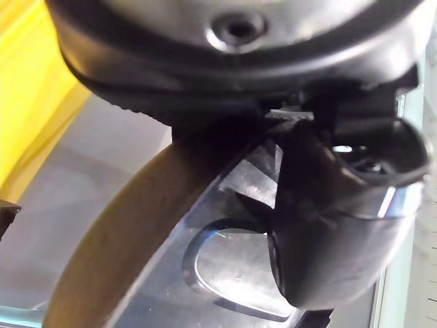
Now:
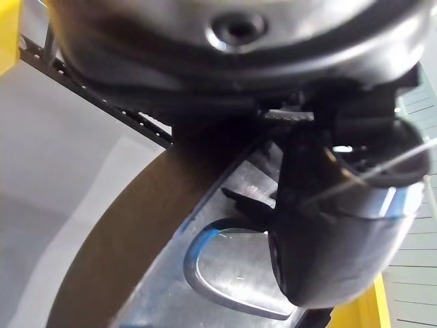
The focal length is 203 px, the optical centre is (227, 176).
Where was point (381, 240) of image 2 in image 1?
on the gripper
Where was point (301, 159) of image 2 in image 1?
on the gripper
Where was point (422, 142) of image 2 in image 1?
on the gripper
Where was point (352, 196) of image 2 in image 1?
on the gripper
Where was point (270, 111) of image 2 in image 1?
on the gripper
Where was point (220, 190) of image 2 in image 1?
on the gripper
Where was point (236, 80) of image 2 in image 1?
on the gripper
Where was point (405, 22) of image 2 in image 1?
on the gripper
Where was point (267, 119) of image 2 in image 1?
on the gripper
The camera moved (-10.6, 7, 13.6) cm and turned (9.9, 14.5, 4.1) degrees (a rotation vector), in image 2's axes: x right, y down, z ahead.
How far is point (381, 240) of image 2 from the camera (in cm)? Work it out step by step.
Match in image 1: it moves with the camera, so can't triangulate
Depth ~ 5.6 cm
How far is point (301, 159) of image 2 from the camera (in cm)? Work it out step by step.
Match in image 1: it moves with the camera, so can't triangulate
Depth ~ 6.0 cm
